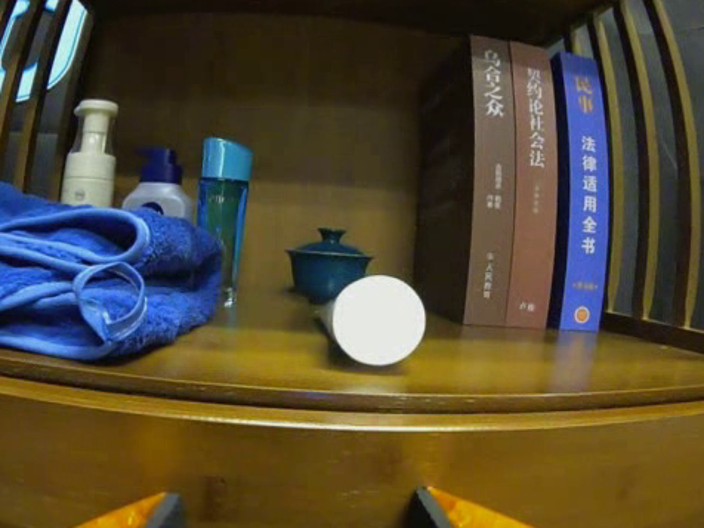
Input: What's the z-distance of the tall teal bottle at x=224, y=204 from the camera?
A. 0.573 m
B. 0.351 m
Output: B
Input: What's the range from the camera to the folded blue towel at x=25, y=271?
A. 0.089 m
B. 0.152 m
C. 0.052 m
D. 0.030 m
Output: B
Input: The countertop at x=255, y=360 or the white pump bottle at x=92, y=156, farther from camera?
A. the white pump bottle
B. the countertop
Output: A
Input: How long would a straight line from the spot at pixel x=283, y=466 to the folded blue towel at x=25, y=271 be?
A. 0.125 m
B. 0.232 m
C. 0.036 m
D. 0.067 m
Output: A
